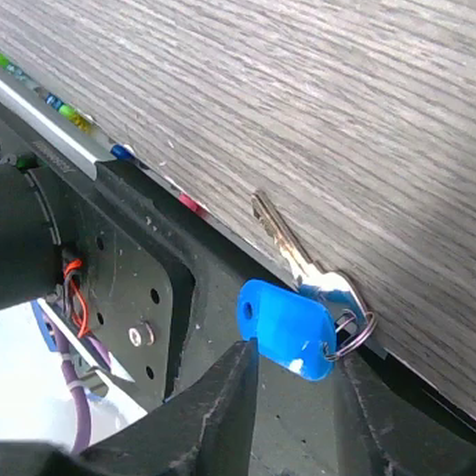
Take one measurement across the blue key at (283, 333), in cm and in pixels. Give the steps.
Real size ≈ 1.9 cm
Opposite edges: (270, 358), (303, 297)
Size in the image = sqrt((303 - 270)^2 + (358 - 297)^2) = 69 px
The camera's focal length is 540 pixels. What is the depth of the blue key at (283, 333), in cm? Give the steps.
Depth = focal length * real size / size in the image = 540 * 1.9 / 69 = 14.9 cm
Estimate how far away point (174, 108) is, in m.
0.17
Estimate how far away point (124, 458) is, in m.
0.07
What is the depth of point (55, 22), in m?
0.21
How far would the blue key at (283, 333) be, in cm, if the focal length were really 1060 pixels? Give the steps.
Depth = focal length * real size / size in the image = 1060 * 1.9 / 69 = 29.2 cm
